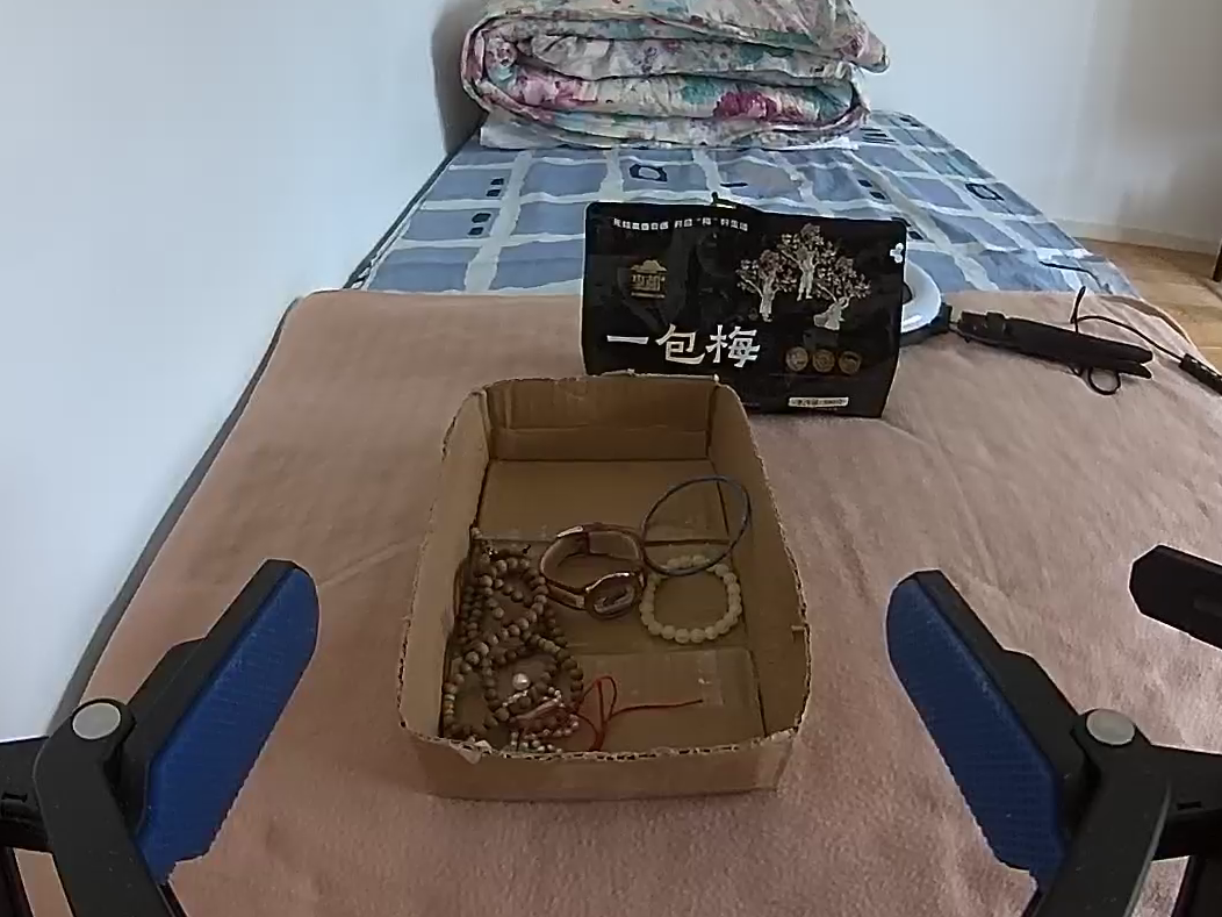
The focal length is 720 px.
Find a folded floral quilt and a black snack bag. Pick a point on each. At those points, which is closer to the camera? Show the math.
Folded floral quilt: at (674, 51), depth ≈ 113.9 cm
Black snack bag: at (742, 306), depth ≈ 51.1 cm
Comparison: 51.1 < 113.9
Answer: black snack bag
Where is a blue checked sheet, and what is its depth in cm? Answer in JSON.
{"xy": [545, 208], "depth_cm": 95.6}
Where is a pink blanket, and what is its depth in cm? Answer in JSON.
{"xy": [998, 520], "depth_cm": 42.3}
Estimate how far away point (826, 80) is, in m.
1.15
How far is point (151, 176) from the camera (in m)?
0.42
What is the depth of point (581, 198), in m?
0.99
